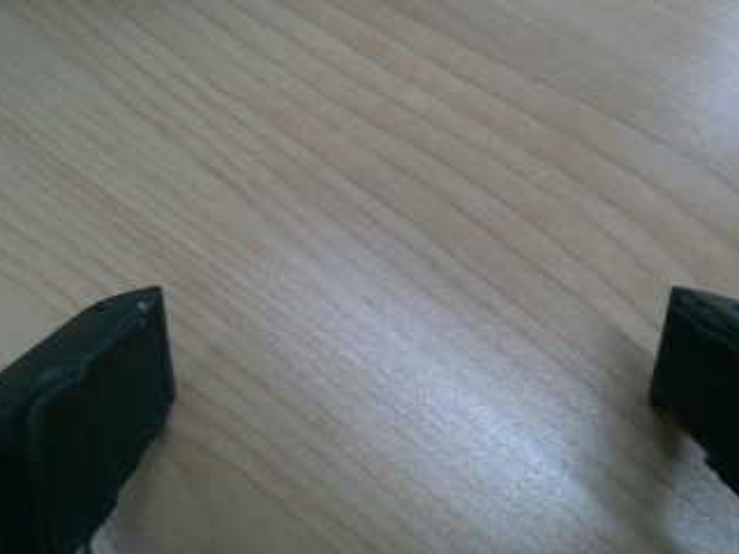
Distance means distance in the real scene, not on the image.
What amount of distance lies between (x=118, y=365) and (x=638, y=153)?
0.123 meters

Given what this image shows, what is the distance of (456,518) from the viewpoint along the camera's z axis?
0.088 meters

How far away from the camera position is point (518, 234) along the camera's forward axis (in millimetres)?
114

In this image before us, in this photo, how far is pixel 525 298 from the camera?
0.107m

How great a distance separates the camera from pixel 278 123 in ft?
0.423

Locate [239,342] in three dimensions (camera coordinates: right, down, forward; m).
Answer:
(-0.027, 0.013, 0.103)

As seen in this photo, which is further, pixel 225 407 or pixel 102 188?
pixel 102 188

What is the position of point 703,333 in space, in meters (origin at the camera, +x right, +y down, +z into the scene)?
(0.047, 0.008, 0.071)

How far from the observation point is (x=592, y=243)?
113 millimetres

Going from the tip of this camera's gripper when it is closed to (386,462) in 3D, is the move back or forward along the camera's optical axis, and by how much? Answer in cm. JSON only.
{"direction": "back", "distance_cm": 2.0}

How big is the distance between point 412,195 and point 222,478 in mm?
73

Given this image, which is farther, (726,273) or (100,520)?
(726,273)

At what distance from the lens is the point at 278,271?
0.110 m

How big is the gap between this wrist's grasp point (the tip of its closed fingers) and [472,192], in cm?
3.2

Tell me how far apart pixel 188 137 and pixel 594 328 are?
106 mm

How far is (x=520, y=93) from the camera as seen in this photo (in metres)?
0.134

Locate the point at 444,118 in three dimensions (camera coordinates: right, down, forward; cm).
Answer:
(1.9, -4.1, 12.9)

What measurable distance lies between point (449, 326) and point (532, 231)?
31mm

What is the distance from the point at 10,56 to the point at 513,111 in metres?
0.141

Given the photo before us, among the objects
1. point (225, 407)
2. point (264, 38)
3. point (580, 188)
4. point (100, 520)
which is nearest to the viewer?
point (100, 520)

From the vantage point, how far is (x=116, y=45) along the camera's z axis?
0.142 meters

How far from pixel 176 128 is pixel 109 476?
0.090 meters

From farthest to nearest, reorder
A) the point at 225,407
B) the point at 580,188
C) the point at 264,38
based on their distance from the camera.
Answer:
the point at 264,38 → the point at 580,188 → the point at 225,407

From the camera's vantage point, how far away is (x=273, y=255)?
0.112m

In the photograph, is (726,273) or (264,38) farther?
(264,38)

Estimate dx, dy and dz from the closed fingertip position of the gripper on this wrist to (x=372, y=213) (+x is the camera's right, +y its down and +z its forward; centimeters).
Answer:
(-0.7, -2.1, 0.4)

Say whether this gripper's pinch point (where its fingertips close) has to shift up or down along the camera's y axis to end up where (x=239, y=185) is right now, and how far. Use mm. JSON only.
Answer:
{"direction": "up", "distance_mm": 28}
